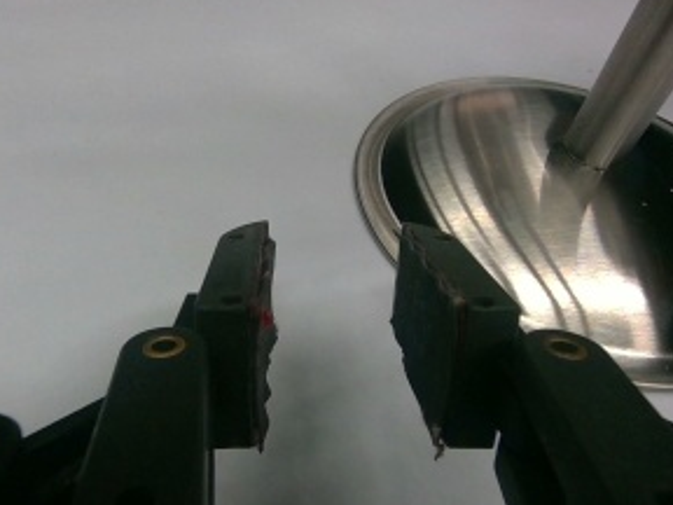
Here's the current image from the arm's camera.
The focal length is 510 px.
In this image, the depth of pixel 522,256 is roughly 16.0 cm.
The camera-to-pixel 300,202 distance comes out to 17.1 cm.
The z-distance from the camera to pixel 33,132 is 18.1 cm.
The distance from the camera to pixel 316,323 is 14.0 cm.
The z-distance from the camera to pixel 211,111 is 20.0 cm.
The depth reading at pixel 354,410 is 12.5 cm.
